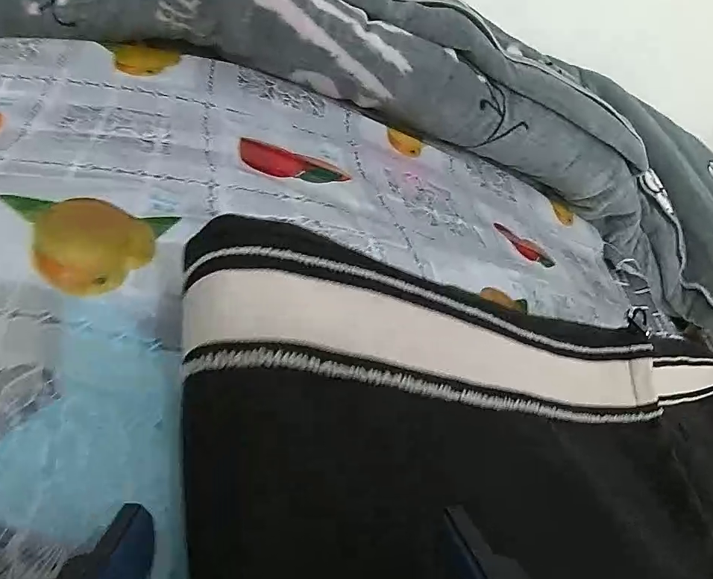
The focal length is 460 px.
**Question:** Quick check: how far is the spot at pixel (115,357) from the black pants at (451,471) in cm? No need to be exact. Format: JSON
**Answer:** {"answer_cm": 11}

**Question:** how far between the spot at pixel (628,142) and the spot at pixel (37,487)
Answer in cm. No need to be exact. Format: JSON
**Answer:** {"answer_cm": 64}

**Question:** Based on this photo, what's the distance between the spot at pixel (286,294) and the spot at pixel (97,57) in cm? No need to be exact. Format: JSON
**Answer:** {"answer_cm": 29}

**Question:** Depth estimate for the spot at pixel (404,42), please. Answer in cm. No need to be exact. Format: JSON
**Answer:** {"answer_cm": 37}

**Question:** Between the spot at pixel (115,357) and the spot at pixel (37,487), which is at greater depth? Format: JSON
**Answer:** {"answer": "spot at pixel (115,357)"}

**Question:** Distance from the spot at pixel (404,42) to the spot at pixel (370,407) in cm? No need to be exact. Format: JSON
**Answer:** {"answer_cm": 35}

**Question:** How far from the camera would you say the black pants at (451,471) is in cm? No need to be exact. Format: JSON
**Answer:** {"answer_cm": 14}

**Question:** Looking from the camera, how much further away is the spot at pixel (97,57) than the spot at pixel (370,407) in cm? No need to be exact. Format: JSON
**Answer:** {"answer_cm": 15}

